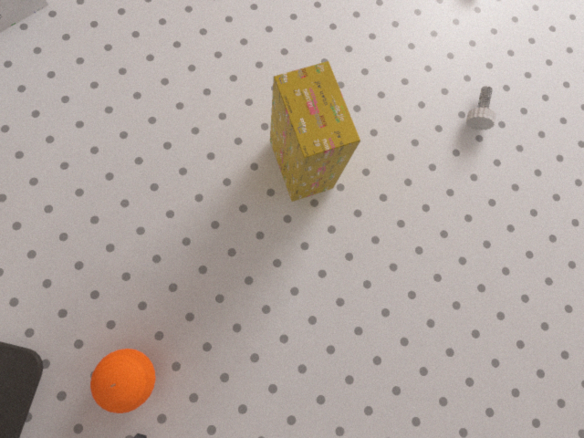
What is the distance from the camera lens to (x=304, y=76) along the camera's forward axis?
0.45m

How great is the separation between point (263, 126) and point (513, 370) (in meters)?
0.47

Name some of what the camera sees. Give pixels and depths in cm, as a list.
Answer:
- bolt (482, 113): 60.9 cm
- box (310, 130): 43.8 cm

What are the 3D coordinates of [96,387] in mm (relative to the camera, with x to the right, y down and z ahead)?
(-214, 184, 476)

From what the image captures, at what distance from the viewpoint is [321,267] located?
1.909ft

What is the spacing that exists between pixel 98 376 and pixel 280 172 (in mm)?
336

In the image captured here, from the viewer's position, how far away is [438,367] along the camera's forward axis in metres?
0.56

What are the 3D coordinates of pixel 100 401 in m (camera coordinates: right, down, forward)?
(-0.209, 0.199, 0.475)

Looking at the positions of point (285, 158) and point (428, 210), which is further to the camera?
point (428, 210)

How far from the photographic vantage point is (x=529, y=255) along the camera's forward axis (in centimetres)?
60.7

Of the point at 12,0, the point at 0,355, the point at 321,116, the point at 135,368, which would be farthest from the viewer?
the point at 12,0

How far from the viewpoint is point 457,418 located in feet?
1.81

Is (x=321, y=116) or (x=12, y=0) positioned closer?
(x=321, y=116)

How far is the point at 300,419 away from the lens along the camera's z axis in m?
0.54

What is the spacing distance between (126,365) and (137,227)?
179 mm

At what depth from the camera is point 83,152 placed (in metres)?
0.59

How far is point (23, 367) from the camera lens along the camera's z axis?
0.52 m

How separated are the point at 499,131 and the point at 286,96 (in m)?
0.37
